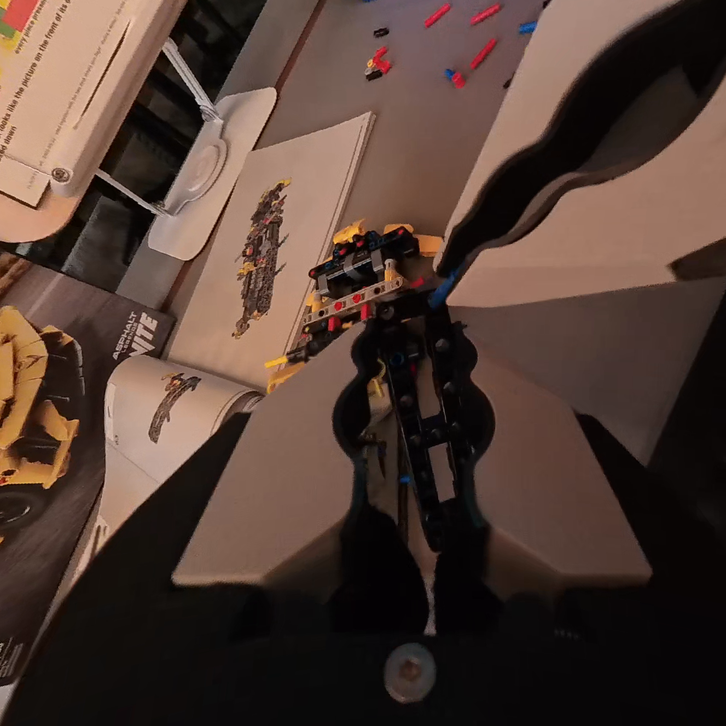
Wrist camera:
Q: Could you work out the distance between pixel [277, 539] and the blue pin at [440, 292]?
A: About 8 centimeters.
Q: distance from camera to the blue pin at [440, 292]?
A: About 13 centimeters.
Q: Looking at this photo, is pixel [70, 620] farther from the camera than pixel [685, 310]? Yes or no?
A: No.
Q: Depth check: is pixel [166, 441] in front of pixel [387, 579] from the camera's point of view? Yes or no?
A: No.
